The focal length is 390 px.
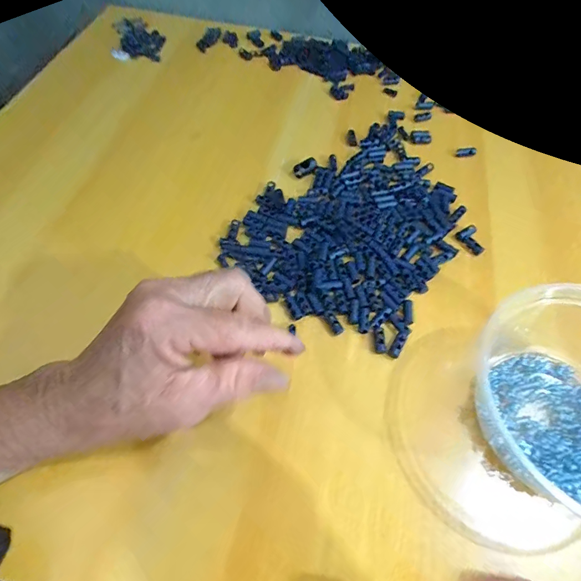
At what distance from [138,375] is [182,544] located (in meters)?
0.106

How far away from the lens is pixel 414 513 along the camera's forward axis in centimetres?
22.8

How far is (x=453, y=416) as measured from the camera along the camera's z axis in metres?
0.257

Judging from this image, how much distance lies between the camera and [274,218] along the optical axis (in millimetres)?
329

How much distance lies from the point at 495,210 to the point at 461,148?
0.080 meters

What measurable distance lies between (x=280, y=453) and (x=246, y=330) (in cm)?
8.7

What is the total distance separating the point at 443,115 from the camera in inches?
16.63

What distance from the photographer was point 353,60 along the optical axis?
0.463 meters

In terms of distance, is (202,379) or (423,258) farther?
(423,258)

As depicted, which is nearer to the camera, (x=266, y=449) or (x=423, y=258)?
(x=266, y=449)

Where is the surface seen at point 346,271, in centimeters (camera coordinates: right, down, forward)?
(4.4, -1.5, 30.6)

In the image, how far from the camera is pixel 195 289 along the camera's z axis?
20.6 centimetres

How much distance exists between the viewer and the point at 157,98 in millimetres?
417

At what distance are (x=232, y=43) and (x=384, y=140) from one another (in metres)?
0.238

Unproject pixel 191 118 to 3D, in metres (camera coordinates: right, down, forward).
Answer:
(-0.104, -0.182, 0.411)

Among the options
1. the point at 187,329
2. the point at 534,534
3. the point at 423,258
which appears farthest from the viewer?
the point at 423,258

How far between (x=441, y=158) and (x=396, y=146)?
45 mm

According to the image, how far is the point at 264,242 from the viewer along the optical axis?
0.316 m

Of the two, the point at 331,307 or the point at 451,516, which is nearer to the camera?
the point at 451,516

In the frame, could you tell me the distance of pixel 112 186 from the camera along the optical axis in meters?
0.329

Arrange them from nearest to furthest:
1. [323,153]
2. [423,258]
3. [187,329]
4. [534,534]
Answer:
[187,329] < [534,534] < [423,258] < [323,153]

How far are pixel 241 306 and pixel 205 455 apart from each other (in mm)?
97

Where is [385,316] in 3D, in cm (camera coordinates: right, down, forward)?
(7.0, 1.9, 28.7)
